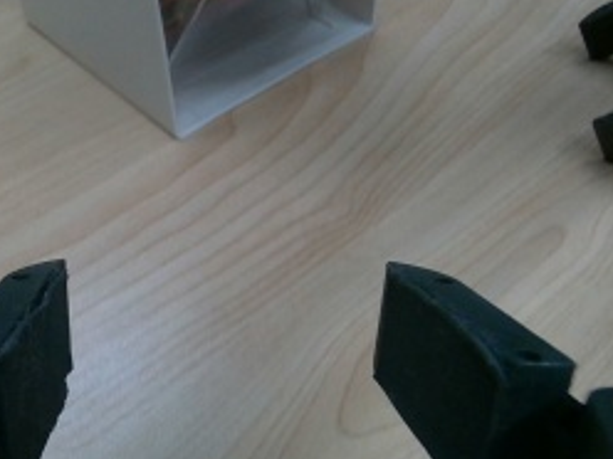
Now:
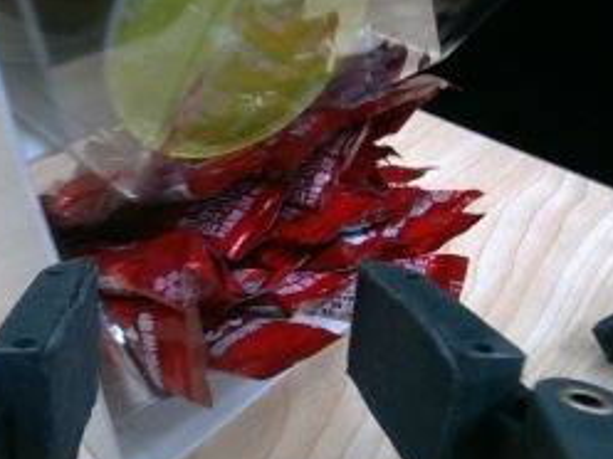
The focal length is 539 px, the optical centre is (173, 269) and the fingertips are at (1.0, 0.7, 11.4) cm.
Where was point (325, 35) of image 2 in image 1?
out of view
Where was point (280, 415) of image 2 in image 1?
[303, 91]
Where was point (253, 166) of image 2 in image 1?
out of view
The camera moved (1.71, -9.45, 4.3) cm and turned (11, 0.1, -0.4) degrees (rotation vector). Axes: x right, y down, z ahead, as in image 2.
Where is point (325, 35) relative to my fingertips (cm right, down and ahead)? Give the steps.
Same point in image 1: out of view, so can't triangulate
Estimated depth ≈ 10.3 cm
Right of the camera = (x - centre x) * depth / focal length = (325 - 173) * 10.3 / 539 = 2.9 cm
Down from the camera = (y - centre y) * depth / focal length = (35 - 269) * 10.3 / 539 = -4.5 cm
From the fingertips = (right, down, depth) - fingertips = (2.9, -4.5, 10.3) - (1.0, 0.7, 11.4) = (1.9, -5.2, -1.1) cm
Between the fingers? no
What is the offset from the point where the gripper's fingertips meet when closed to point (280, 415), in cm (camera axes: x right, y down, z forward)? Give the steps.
Same point in image 1: (303, 91)
Lens distortion: small
Corrected for the turn = (303, 91) rotated by (-11, -0.1, 0.4) degrees = (297, 201)
Parallax in y = 201 - 415 = -214 px
Pixels from centre = 201 - 269 = -68 px
Depth = (focal length * move down - pixels from centre * move ahead) / parallax = (539 * (-9.45) - (-68) * 4.3) / (-214) = (-5093.55 - (-292.4)) / (-214) = -4801.15 / (-214) = 22.4 cm
Right of the camera = (x - centre x) * depth / focal length = (280 - 173) * 22.4 / 539 = 4.4 cm
Down from the camera = (y - centre y) * depth / focal length = (415 - 269) * 22.4 / 539 = 6.1 cm
From the fingertips = (right, down, depth) - fingertips = (4.4, 6.1, 22.4) - (1.0, 0.7, 11.4) = (3.4, 5.4, 11.0) cm
Between the fingers? no
